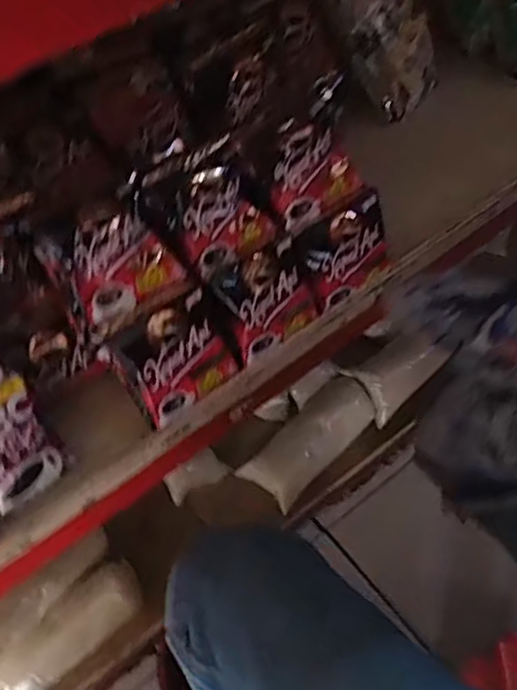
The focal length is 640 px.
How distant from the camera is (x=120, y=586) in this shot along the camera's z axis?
2.701 feet

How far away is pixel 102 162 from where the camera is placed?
0.556 metres

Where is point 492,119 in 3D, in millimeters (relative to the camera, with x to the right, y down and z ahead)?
(260, -247, 709)

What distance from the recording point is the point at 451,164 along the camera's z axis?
0.721m

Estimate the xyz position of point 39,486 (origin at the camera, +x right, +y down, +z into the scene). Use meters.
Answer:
(-0.172, 0.112, 0.507)

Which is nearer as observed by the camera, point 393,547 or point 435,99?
point 435,99

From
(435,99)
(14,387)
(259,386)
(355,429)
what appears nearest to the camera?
(14,387)

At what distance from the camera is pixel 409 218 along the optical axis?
30.19 inches

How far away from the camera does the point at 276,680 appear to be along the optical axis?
0.410 meters

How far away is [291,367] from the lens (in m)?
0.603

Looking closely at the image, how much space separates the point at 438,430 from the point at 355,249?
7.02 inches

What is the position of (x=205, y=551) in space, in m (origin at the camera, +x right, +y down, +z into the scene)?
(-0.040, 0.161, 0.490)

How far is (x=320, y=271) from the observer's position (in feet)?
1.886

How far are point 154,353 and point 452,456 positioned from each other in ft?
0.822

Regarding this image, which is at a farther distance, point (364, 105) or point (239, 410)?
point (364, 105)

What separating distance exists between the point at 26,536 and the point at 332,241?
0.358m

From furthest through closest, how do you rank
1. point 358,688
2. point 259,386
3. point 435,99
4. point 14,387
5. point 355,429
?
point 355,429
point 435,99
point 259,386
point 14,387
point 358,688

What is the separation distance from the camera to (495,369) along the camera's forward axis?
44.3 cm

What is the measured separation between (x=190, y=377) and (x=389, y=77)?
409 millimetres

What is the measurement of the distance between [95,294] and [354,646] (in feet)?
1.044

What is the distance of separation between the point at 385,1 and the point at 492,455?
18.74 inches

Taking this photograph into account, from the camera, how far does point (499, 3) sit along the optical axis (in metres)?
0.708

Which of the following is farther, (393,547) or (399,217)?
(393,547)
